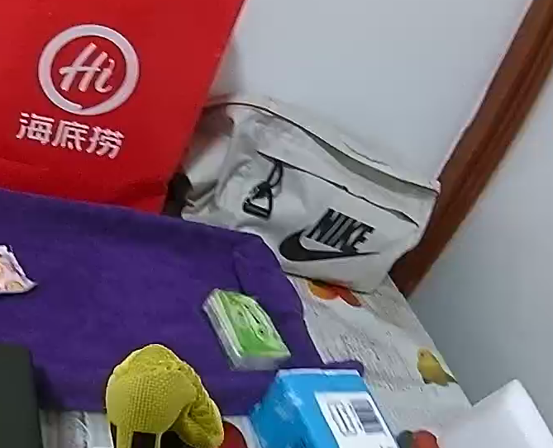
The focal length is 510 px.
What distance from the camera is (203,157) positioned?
544 millimetres

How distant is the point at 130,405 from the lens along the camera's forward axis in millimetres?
96

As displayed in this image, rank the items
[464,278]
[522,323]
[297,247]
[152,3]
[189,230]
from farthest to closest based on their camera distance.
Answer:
[464,278], [522,323], [297,247], [189,230], [152,3]

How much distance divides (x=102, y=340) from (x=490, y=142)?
694 mm

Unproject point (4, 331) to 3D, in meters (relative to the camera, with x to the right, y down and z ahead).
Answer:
(-0.190, 0.072, 0.314)

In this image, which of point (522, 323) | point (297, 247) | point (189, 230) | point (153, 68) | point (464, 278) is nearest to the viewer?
point (153, 68)

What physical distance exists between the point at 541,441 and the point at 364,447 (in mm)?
145

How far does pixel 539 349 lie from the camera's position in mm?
678

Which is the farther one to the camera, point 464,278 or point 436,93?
point 464,278

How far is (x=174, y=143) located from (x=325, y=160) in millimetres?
176

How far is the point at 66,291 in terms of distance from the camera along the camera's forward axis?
38.1 centimetres

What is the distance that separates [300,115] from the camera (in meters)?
0.546

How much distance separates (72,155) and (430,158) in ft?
1.907

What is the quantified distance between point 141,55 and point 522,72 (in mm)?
617

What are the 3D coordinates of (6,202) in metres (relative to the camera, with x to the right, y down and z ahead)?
(-0.232, -0.026, 0.400)

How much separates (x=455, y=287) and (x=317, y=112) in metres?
0.375

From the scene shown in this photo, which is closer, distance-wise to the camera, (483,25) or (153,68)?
(153,68)

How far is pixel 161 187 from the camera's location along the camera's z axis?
0.501 meters

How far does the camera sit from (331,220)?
0.583 m

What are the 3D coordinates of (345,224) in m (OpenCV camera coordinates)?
(0.082, -0.002, 0.594)

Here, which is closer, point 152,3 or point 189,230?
point 152,3

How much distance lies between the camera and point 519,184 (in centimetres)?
76.1

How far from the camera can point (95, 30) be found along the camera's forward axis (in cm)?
39.1
